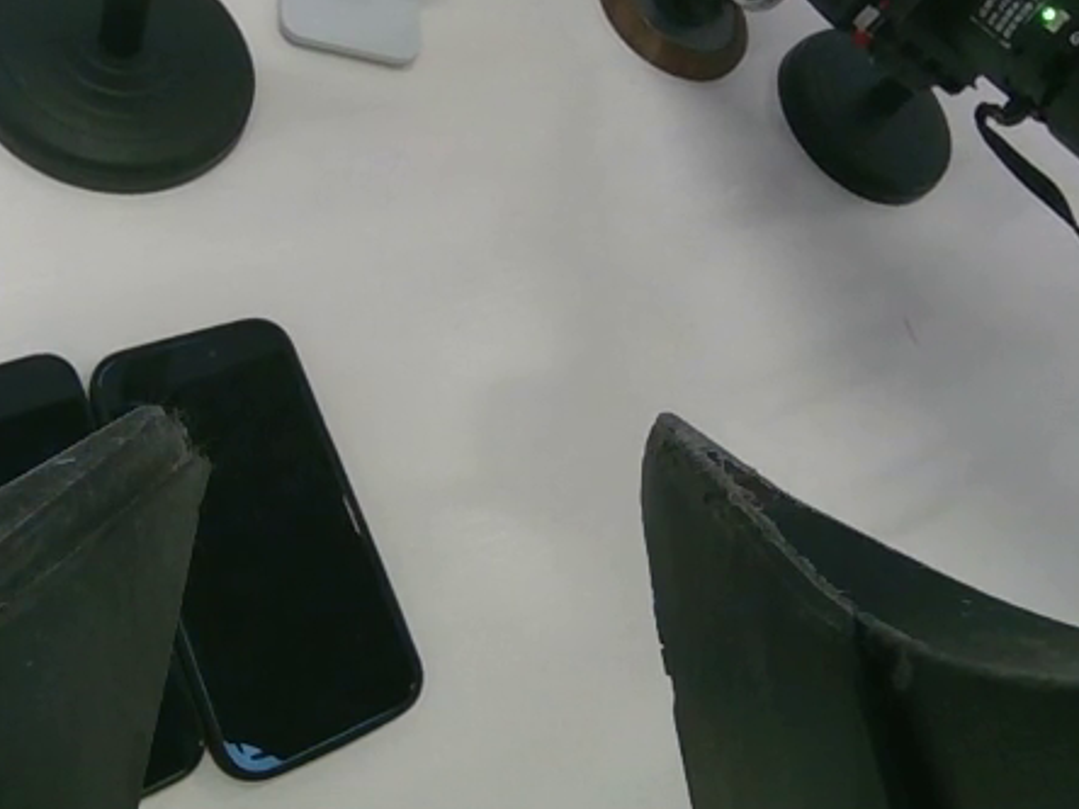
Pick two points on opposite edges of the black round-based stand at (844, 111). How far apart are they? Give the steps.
Real span ≈ 10.8 cm
Opposite edges: (781, 71), (941, 174)
Apparent span = √((941 − 781)² + (174 − 71)²) = 190 px
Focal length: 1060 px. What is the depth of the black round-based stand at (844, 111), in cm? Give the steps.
Depth = focal length × real span / apparent span = 1060 × 10.8 / 190 = 60.3 cm
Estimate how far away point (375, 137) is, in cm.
46.7
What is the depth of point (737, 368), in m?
0.492
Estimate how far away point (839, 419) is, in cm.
50.3
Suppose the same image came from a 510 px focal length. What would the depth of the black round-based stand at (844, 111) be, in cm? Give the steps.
Depth = focal length × real span / apparent span = 510 × 10.8 / 190 = 29.0 cm
